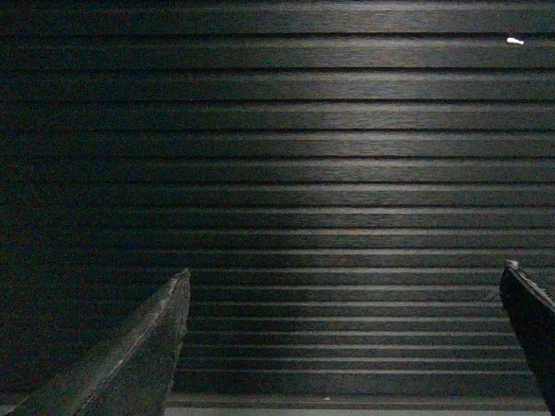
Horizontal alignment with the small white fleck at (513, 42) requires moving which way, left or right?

right

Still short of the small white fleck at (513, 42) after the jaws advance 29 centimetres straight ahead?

no

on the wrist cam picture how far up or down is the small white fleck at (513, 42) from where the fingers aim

up by 3.3 centimetres

